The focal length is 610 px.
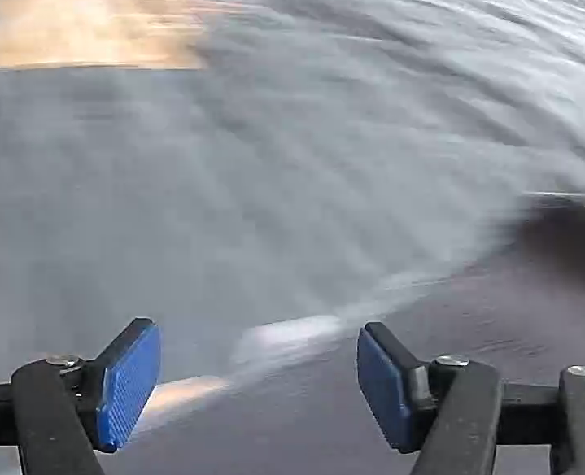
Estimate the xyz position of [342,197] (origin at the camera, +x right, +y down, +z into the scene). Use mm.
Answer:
(29, -23, 351)

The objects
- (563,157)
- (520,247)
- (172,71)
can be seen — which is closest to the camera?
(520,247)

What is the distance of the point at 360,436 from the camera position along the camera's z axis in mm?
229

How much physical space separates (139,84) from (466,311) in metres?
0.285

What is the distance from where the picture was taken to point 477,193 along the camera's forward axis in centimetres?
35.5

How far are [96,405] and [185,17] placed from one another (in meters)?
0.468

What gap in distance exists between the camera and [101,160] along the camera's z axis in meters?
0.362

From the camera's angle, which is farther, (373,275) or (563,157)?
(563,157)

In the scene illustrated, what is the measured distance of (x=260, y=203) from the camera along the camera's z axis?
0.343 meters

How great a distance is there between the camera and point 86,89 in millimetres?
418

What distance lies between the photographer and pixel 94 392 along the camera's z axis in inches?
3.75

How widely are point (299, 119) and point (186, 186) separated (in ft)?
0.319

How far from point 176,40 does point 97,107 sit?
0.110 m

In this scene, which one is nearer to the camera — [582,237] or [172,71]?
[582,237]

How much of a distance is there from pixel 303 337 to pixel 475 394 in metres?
0.192

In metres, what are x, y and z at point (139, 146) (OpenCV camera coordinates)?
(-0.097, -0.057, 0.375)

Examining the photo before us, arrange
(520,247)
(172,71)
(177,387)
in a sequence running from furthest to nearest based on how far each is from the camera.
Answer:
(172,71) → (520,247) → (177,387)

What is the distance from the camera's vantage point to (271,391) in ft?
0.788

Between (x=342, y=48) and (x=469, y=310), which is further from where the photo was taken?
(x=342, y=48)

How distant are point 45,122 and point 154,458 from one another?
263 mm

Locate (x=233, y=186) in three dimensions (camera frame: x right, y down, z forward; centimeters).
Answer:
(-3.4, -2.9, 35.3)

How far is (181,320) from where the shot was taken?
0.924ft

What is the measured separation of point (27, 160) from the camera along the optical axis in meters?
0.358
